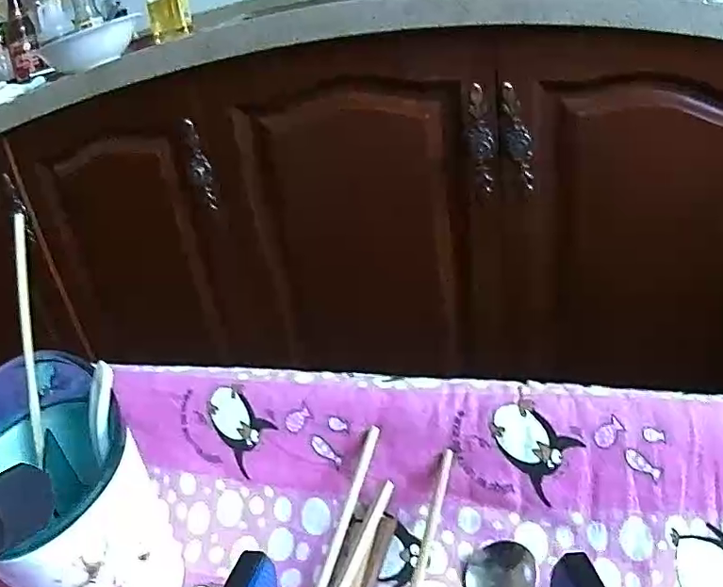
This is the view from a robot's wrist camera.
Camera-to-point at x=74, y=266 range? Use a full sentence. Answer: Measured from the camera, the point at x=74, y=266 is 987 millimeters away.
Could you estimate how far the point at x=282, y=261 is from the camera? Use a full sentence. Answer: The camera sees the point at x=282, y=261 at a depth of 885 millimeters.
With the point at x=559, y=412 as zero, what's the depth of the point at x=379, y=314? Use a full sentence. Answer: The front-to-back separation from the point at x=559, y=412 back to the point at x=379, y=314 is 572 millimeters.
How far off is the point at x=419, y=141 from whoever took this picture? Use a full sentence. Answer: Along the camera's viewing axis, the point at x=419, y=141 is 742 millimeters out.
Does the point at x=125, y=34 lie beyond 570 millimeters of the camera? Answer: Yes.
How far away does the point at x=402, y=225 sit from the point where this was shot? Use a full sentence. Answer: From the lens, the point at x=402, y=225 is about 808 millimeters away.
